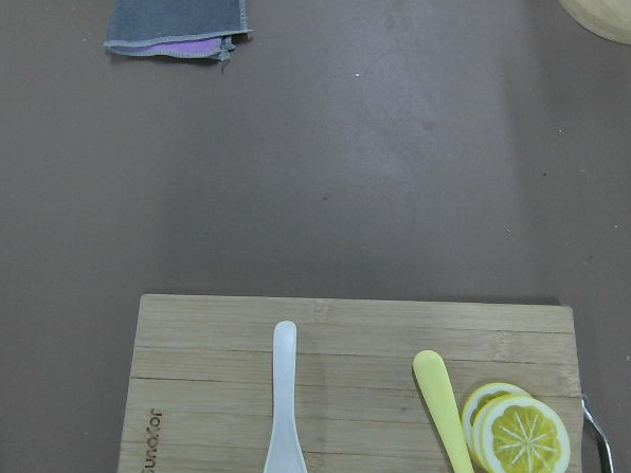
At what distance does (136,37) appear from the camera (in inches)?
17.93

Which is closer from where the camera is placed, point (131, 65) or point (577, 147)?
point (577, 147)

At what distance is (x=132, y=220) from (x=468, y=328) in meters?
0.287

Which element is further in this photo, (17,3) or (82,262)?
(17,3)

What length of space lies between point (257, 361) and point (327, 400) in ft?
0.192

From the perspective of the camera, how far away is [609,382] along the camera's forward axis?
0.366 metres

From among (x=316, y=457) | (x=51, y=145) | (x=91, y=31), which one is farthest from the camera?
(x=91, y=31)

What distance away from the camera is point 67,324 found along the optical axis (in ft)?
1.302

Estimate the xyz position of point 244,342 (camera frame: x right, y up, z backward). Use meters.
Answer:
(-0.054, -0.080, -0.371)

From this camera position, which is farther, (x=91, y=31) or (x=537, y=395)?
(x=91, y=31)

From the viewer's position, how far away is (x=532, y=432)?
0.329m

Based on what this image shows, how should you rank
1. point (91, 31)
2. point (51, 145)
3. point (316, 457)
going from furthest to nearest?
point (91, 31), point (51, 145), point (316, 457)

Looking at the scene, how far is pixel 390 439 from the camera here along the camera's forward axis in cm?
34.7

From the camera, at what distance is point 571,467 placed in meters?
0.337

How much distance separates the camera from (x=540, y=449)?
1.071 ft

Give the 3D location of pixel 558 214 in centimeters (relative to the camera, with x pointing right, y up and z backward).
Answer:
(19.9, 1.8, -40.2)

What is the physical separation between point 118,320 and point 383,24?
0.354m

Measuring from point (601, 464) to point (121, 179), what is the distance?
17.22 inches

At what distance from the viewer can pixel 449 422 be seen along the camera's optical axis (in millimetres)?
340

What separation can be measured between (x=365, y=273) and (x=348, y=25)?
0.238 meters

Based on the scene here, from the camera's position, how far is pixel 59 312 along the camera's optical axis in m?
0.400

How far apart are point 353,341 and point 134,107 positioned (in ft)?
0.946

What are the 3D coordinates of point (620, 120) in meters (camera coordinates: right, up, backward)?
(0.263, 0.100, -0.421)
